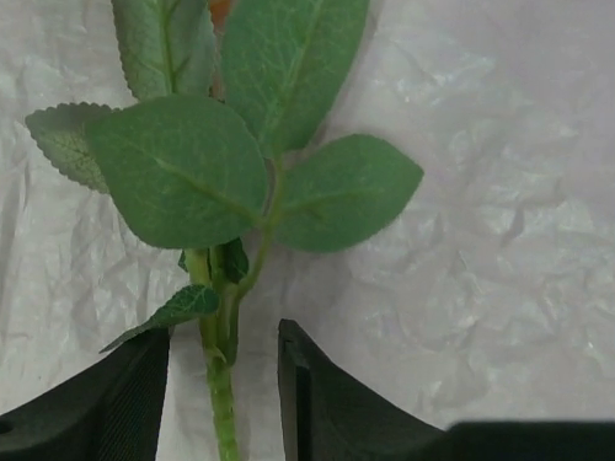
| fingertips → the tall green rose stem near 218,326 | 0.2 in |
